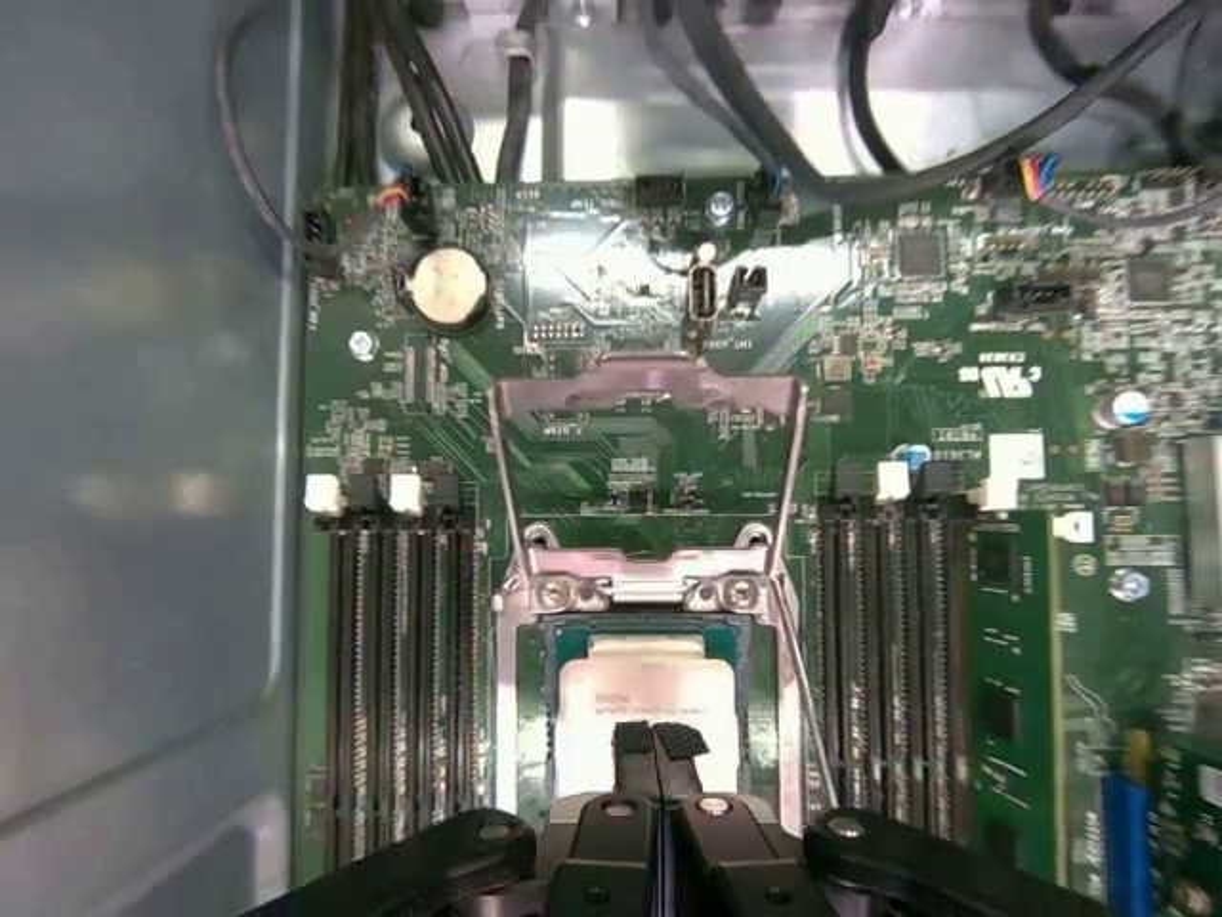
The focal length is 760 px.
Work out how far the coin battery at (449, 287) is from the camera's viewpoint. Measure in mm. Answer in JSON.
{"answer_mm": 195}
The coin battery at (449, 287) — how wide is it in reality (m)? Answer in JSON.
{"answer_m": 0.023}
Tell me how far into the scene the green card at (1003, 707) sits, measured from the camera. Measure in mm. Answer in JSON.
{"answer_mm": 168}
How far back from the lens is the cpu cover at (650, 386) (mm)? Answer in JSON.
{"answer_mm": 196}
